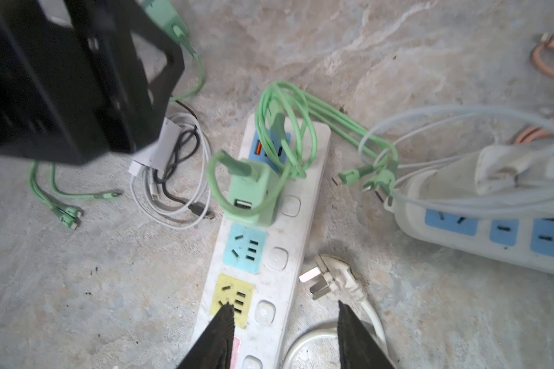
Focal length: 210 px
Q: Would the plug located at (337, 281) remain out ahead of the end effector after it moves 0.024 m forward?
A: Yes
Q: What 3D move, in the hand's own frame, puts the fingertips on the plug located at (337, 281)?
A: In the end effector's own frame, reaching the plug located at (337, 281) takes a move of 0.044 m to the right, 0.042 m down and 0.058 m forward.
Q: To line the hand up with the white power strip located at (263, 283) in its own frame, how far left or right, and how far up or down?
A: The gripper should go 0.016 m to the left and 0.050 m down.
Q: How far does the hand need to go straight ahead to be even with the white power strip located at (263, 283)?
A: Roughly 0.064 m ahead of the tips.
